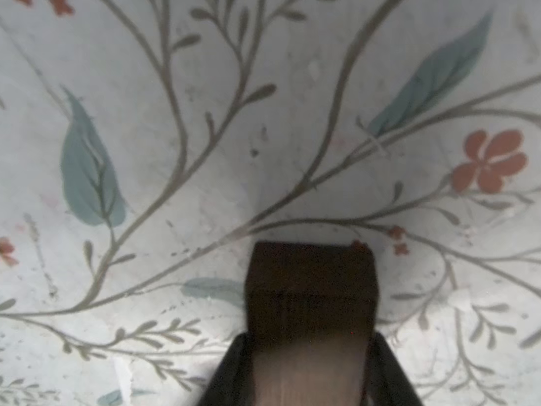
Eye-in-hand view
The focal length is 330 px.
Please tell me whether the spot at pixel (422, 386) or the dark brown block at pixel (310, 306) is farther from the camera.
the spot at pixel (422, 386)

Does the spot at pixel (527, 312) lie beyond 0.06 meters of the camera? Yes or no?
yes

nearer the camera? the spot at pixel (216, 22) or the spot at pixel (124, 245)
the spot at pixel (216, 22)

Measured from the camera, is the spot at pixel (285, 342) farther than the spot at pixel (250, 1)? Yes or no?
yes

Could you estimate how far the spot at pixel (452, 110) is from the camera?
0.062 meters

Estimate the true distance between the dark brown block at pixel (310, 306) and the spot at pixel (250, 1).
0.060 meters

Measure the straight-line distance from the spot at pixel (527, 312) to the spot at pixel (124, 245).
0.110 meters

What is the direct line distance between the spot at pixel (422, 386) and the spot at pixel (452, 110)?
0.087 meters

